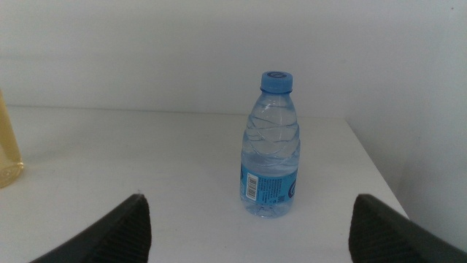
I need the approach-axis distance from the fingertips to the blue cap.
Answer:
0.224 meters
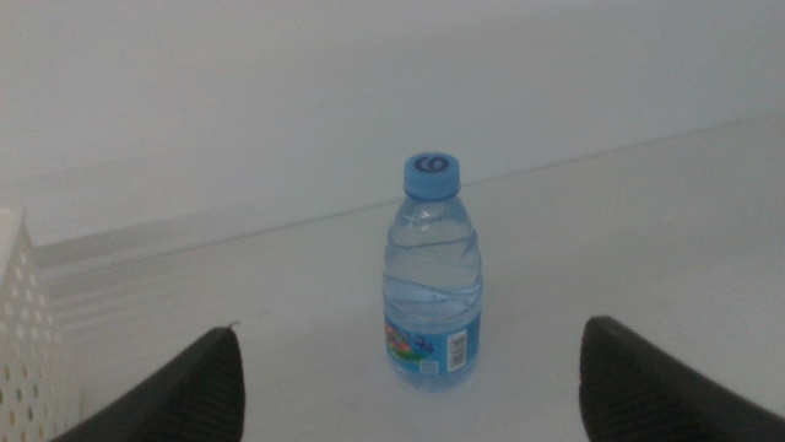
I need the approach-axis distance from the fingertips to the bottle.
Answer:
0.188 meters
